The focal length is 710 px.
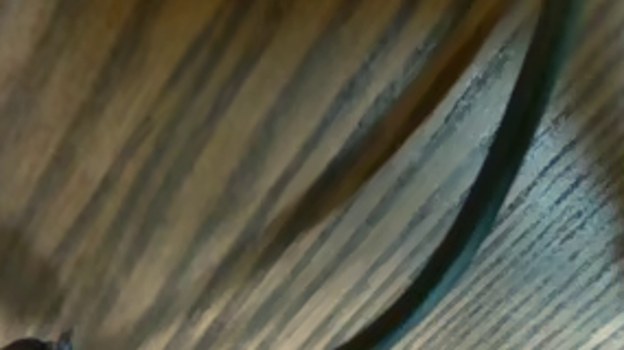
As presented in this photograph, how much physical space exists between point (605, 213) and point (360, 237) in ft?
0.109

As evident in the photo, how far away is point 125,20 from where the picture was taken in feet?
0.262

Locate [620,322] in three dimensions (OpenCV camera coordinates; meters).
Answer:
(0.047, 0.023, 0.106)

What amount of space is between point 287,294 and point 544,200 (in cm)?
3.9

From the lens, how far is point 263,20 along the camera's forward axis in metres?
0.079

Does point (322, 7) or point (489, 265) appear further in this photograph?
point (489, 265)

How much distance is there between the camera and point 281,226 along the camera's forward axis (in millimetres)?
97

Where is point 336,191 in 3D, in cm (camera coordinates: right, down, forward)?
(0.3, 0.2, 9.3)

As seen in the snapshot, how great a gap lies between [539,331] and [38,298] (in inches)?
2.91

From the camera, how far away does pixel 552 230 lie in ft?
0.311

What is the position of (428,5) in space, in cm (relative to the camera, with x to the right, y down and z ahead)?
(1.3, -1.9, 7.6)

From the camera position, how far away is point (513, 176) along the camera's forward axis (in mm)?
89

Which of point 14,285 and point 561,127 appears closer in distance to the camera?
point 561,127

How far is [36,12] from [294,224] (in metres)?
0.041

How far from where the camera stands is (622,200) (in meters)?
0.091

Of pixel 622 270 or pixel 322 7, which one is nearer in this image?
pixel 322 7

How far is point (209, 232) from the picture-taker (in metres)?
0.099

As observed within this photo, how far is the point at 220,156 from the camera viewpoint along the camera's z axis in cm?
9.1

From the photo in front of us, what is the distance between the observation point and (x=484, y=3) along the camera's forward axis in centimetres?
7.5

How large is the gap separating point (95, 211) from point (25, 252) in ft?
0.043
